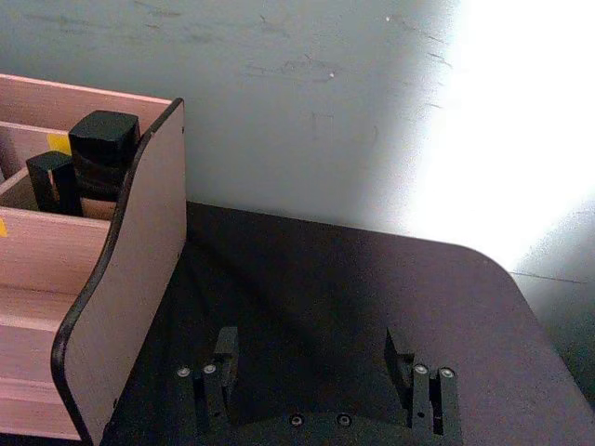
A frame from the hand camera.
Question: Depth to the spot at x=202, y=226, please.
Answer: About 369 mm.

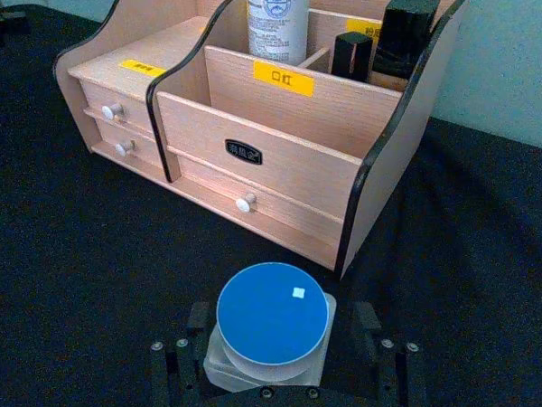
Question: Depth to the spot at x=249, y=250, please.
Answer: About 267 mm.

